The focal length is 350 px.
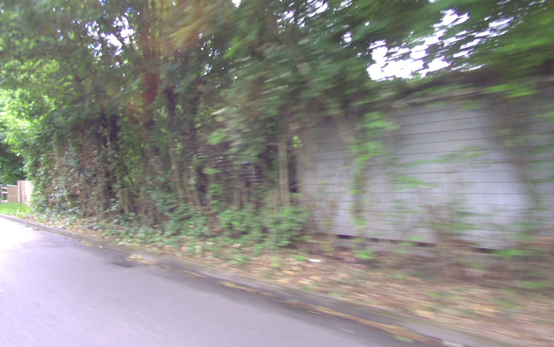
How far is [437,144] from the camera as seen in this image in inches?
187

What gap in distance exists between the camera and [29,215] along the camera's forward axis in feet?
39.1

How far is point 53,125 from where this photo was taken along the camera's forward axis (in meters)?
10.2

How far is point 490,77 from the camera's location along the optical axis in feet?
12.4

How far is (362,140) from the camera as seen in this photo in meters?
4.69

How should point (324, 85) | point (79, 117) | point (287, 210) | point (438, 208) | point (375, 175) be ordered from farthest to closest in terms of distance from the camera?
point (79, 117), point (287, 210), point (375, 175), point (324, 85), point (438, 208)

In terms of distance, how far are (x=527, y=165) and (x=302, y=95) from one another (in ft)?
9.07

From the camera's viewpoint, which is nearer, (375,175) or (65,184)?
(375,175)

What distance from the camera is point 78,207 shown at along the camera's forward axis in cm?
1043

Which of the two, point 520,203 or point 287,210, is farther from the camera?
point 287,210

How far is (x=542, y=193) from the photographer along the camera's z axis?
3.50 m

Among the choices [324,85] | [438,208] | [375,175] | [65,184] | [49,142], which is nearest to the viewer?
[438,208]

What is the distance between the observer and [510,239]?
429 centimetres

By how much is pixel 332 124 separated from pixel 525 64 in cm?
264

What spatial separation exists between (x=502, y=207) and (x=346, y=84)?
2294 mm

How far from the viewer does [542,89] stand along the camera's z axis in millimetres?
3335

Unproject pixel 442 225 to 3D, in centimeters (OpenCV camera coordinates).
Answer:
(206, 63, 446)

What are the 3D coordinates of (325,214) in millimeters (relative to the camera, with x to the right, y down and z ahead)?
(690, 560, 4975)

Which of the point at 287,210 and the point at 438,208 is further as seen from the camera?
the point at 287,210

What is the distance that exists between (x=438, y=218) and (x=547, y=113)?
62.0 inches

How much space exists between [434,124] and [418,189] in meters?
0.87

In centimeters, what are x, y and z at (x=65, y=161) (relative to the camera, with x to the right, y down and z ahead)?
(-650, -36, 1023)

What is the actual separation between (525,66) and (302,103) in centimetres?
239
